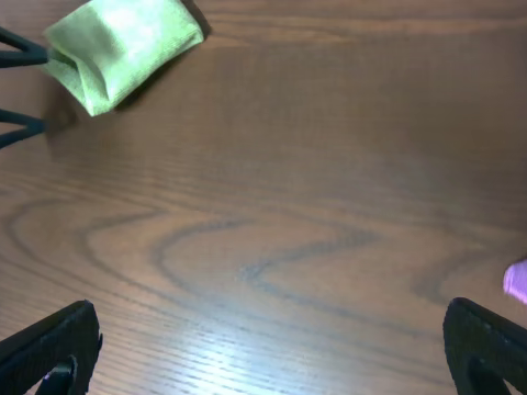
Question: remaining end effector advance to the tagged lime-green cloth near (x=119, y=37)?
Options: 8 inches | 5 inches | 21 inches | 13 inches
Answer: 13 inches

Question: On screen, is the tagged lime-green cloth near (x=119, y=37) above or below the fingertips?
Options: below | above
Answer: above

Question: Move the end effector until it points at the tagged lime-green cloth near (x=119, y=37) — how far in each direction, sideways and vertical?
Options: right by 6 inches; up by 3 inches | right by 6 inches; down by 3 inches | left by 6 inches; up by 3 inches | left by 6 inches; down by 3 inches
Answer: left by 6 inches; up by 3 inches

